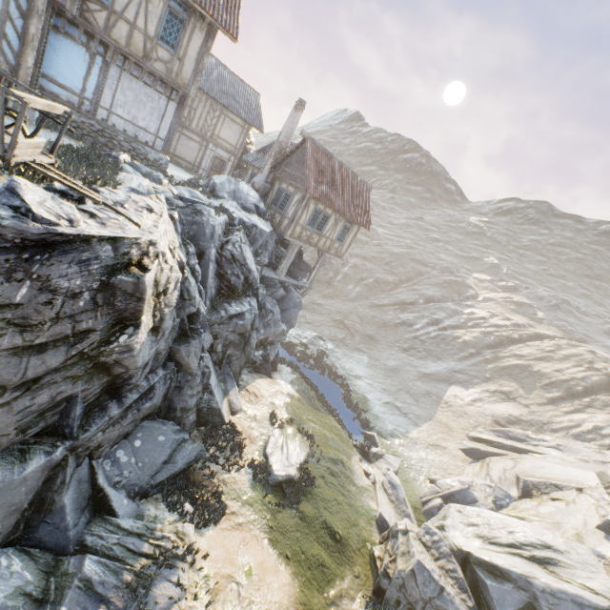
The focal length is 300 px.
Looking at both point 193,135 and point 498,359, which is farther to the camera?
point 498,359

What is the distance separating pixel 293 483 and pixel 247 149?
30436 millimetres

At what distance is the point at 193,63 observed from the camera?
13.7 meters

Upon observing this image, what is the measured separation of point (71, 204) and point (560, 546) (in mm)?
20427

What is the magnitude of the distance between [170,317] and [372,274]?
44.2m

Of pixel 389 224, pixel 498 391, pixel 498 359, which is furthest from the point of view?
pixel 389 224

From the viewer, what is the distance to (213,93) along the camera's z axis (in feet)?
76.9

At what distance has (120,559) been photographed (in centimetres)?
727

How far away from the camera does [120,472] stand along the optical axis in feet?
28.0

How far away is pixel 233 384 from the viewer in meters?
14.6

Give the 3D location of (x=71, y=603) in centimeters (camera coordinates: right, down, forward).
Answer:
(-464, 595, 608)

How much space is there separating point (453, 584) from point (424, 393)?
66.9ft

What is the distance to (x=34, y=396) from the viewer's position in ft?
17.6

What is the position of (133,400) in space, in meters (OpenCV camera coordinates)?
(-4.59, 2.57, 8.19)

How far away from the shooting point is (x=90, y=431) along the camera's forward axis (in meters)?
6.86

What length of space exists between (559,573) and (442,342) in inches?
1100

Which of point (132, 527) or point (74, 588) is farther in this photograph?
point (132, 527)

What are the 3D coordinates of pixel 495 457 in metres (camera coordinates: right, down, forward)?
(14.11, 11.35, 22.62)

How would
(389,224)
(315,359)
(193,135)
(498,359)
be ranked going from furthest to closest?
(389,224)
(498,359)
(315,359)
(193,135)

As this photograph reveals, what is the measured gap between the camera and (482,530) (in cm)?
1354

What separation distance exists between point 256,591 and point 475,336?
3910 cm

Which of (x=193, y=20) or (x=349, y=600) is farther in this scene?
(x=193, y=20)

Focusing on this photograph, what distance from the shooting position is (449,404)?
2953 centimetres
